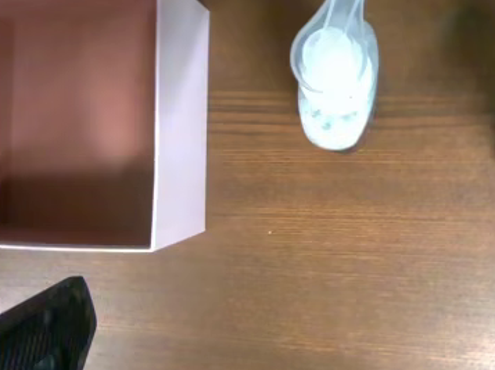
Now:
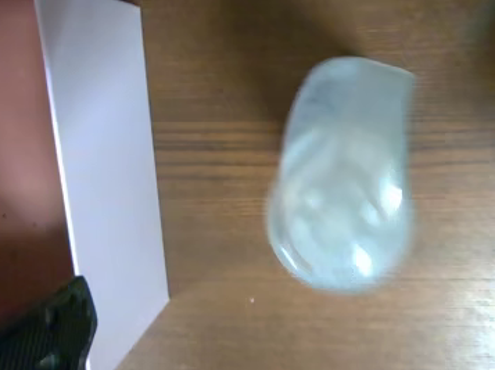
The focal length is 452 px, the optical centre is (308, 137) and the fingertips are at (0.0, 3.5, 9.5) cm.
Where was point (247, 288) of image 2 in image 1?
[267, 222]
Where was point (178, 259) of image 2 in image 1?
[215, 197]
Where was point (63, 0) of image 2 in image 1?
out of view
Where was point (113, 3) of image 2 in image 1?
[197, 2]
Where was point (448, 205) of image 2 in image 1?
[423, 159]
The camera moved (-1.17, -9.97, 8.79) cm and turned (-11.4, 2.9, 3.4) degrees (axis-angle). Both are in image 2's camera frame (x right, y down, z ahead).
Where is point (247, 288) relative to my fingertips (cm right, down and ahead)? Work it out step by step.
Same point in image 1: (267, 222)
Lens distortion: small
Without the rotation = (267, 222) rotated by (11.4, -2.9, -3.4) degrees = (247, 134)
Disparity in y = 134 - 288 = -154 px
Pixels from centre = 134 - 137 = -3 px
Depth = (focal length * move down - pixels from centre * move ahead) / disparity = (452 * (-9.97) - (-3) * 8.79) / (-154) = (-4506.44 - (-26.37)) / (-154) = -4480.07 / (-154) = 29.1 cm
Right of the camera = (x - centre x) * depth / focal length = (247 - 308) * 29.1 / 452 = -3.9 cm
Down from the camera = (y - centre y) * depth / focal length = (288 - 137) * 29.1 / 452 = 9.7 cm
Offset = (right, down, depth) - fingertips = (-3.9, 9.7, 29.1) - (0.0, 3.5, 9.5) = (-3.9, 6.2, 19.6) cm
Between the fingers? no
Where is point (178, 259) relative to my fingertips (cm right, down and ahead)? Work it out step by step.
Same point in image 1: (215, 197)
Lens distortion: small
Without the rotation = (215, 197) rotated by (11.4, -2.9, -3.4) degrees = (193, 113)
Disparity in y = 113 - 259 = -146 px
Pixels from centre = 113 - 137 = -24 px
Depth = (focal length * move down - pixels from centre * move ahead) / disparity = (452 * (-9.97) - (-24) * 8.79) / (-146) = (-4506.44 - (-210.96)) / (-146) = -4295.48 / (-146) = 29.4 cm
Right of the camera = (x - centre x) * depth / focal length = (178 - 308) * 29.4 / 452 = -8.5 cm
Down from the camera = (y - centre y) * depth / focal length = (259 - 137) * 29.4 / 452 = 7.9 cm
Offset = (right, down, depth) - fingertips = (-8.5, 7.9, 29.4) - (0.0, 3.5, 9.5) = (-8.5, 4.4, 19.9) cm
Between the fingers? no
